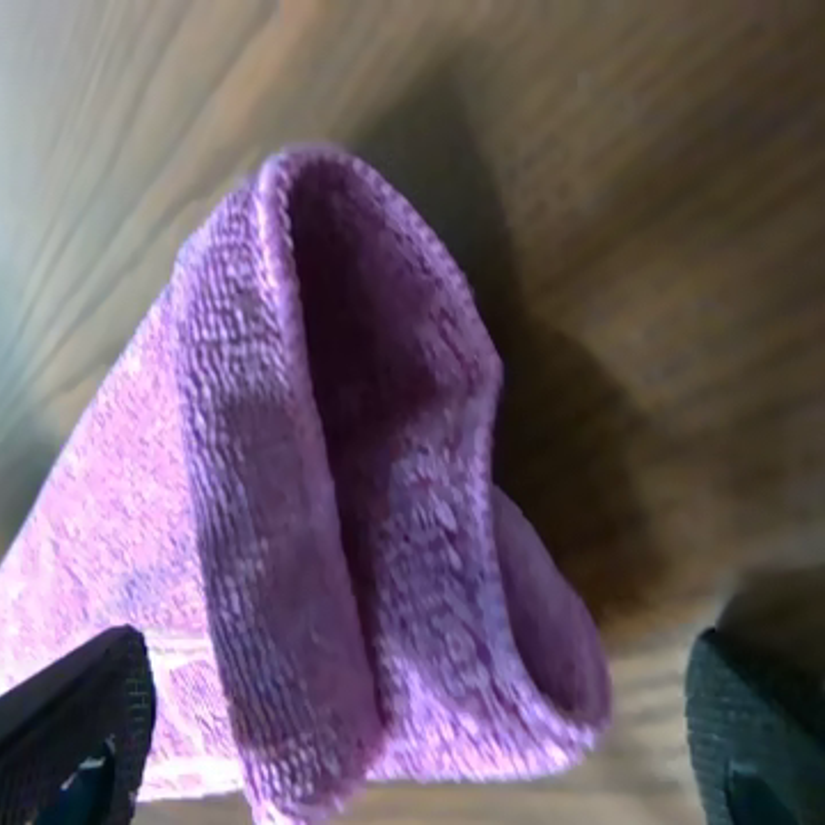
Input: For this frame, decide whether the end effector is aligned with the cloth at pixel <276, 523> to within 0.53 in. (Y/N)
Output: N
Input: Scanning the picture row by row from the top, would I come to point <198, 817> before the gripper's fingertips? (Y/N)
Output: N
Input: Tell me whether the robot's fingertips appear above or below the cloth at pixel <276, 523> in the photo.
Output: below
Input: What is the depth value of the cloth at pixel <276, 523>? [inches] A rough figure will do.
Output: 4 in
